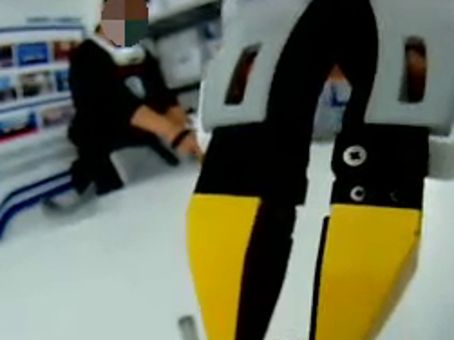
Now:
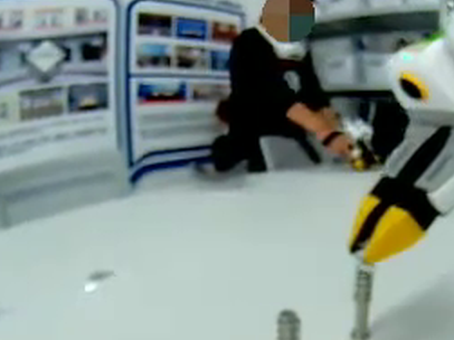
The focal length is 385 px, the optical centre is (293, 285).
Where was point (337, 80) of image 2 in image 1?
[185, 75]
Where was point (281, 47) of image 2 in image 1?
[119, 54]
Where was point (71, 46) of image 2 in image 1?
out of view
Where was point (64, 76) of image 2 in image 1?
out of view
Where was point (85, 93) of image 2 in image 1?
out of view
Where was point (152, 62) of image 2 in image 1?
out of view
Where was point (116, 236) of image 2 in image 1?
out of view
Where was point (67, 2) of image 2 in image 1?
out of view
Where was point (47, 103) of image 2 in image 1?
out of view
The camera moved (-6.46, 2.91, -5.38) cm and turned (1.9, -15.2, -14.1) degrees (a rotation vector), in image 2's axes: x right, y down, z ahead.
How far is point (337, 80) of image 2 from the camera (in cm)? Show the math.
Match in image 1: (185, 75)
Lens distortion: too large to triangulate
Estimated depth ~ 258.5 cm
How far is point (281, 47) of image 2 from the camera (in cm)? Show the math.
Match in image 1: (119, 54)
Lens distortion: too large to triangulate
Estimated depth ~ 131.2 cm
